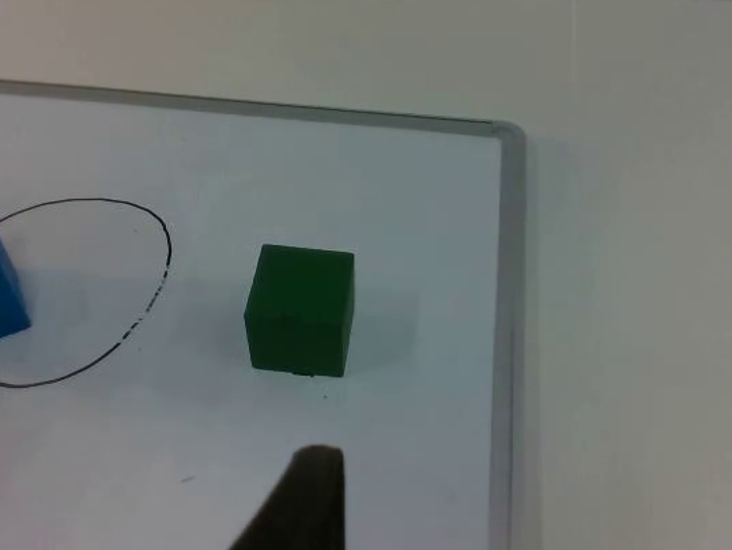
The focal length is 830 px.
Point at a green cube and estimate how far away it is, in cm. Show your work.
Position in the image: (302, 309)
Edge pixels: (292, 373), (305, 248)
Span in pixels = sqrt((305 - 292)^2 + (373 - 248)^2) = 126 px
Real span: about 6.7 cm
Distance from the camera = focal length * real span / span in pixels = 830 * 6.7 / 126 = 44.1 cm
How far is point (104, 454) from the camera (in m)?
0.414
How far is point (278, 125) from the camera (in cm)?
58.1
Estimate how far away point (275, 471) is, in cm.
40.8
